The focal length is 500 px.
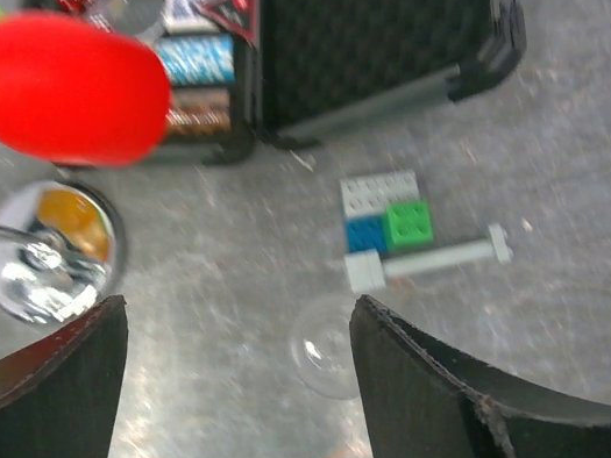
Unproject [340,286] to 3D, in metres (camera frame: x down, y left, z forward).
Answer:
(0.053, -0.031, 0.469)

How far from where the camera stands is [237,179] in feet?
1.62

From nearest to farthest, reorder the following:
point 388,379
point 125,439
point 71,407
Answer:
point 71,407, point 388,379, point 125,439

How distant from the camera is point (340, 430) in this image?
0.44 m

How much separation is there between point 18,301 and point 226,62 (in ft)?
0.98

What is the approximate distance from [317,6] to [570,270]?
32.0 centimetres

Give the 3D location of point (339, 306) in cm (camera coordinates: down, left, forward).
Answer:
(7.1, -2.9, 46.5)

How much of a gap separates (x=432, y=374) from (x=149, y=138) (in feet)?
0.77

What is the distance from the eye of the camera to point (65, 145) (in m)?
0.25

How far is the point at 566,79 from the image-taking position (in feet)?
1.67

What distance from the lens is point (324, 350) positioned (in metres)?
0.46

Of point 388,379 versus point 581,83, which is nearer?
point 388,379

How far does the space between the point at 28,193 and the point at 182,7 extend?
0.23 metres

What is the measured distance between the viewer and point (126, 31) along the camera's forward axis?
0.46 metres

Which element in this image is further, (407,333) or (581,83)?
(581,83)

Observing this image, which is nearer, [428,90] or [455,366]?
[455,366]

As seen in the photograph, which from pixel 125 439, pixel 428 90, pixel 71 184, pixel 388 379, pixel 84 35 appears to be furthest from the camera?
pixel 71 184

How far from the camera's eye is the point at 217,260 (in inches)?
18.74

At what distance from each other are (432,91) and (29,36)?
0.25 metres

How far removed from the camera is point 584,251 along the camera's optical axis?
474 millimetres

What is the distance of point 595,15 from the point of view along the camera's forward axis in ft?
1.71

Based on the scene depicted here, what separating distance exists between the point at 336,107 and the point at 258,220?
0.13 m

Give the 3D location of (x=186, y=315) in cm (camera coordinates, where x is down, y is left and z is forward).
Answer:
(8.2, 11.3, 46.6)
